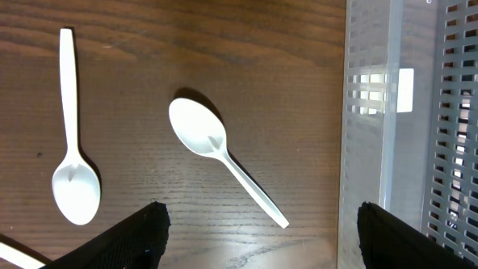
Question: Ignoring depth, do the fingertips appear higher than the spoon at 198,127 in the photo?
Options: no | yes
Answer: no

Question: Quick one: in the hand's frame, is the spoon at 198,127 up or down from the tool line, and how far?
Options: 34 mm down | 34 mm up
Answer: 34 mm down

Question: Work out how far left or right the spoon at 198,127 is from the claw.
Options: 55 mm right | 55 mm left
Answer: 55 mm left

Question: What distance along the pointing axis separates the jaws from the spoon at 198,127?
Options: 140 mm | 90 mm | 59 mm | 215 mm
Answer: 140 mm

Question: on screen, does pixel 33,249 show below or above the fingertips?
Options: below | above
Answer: below

